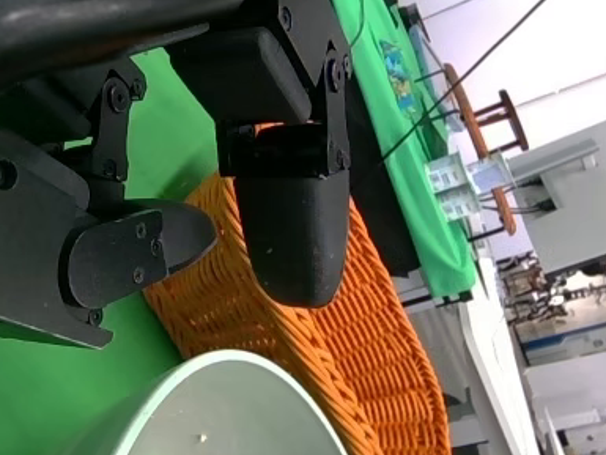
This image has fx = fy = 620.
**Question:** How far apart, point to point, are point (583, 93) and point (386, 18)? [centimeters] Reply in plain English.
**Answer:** Point (583, 93) and point (386, 18) sit about 110.8 centimetres from each other.

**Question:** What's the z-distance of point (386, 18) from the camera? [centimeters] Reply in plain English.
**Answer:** Along the camera's viewing axis, point (386, 18) is 110.0 centimetres out.

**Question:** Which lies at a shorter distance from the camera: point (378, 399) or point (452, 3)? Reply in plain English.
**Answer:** Measured from the camera, the closer of point (378, 399) and point (452, 3) is point (378, 399).

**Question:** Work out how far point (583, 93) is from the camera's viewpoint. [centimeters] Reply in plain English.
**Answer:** The depth of point (583, 93) is 194.0 centimetres.

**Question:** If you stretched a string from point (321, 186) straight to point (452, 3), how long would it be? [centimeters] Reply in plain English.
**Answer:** Measured point to point, point (321, 186) and point (452, 3) are 193.8 centimetres apart.

